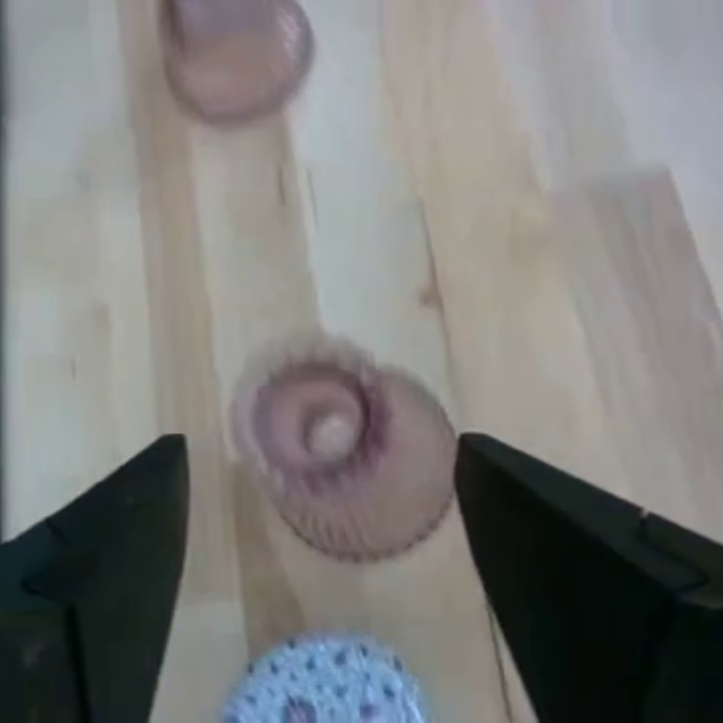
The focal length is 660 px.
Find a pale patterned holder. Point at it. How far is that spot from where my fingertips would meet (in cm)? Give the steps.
Where the fingertips would meet: pixel (338, 469), depth ≈ 10.9 cm
Pale patterned holder: pixel (344, 430), depth ≈ 23.4 cm
Ahead = object depth - fingertip depth = 23.4 - 10.9 = 12.5 cm
Right of the fingertips ≈ 1.4 cm
Down from the fingertips ≈ 0.7 cm
Straight-line distance = √(ahead² + right² + down²) = √(12.5² + 1.4² + 0.7²) = 12.6 cm
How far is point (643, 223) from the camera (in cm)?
23.2
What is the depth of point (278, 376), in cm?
24.9
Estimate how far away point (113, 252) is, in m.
0.29
